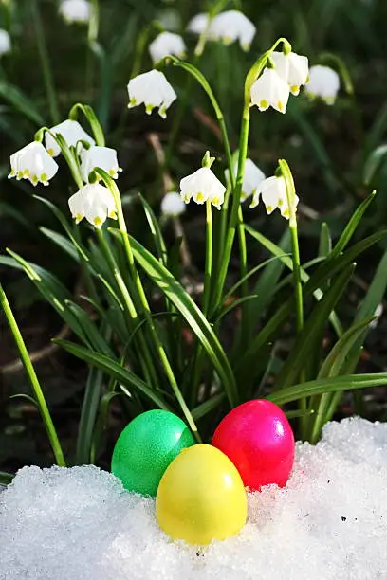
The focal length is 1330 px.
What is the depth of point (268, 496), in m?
0.703
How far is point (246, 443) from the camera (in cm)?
69.1
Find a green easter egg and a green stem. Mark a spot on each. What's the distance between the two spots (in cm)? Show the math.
Green easter egg: at (149, 449), depth ~ 68.8 cm
Green stem: at (295, 275), depth ~ 72.8 cm
Gap in the image plane ~ 12.0 cm
Depth gap = 72.8 - 68.8 = 4.0 cm
Straight-line distance = sqrt(gap in the image plane**2 + depth gap**2) = sqrt(12.0**2 + 4.0**2) = 12.6 cm
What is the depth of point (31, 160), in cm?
67.8
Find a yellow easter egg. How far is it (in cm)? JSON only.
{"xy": [201, 497], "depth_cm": 65.1}
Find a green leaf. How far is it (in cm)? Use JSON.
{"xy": [187, 315], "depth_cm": 71.5}
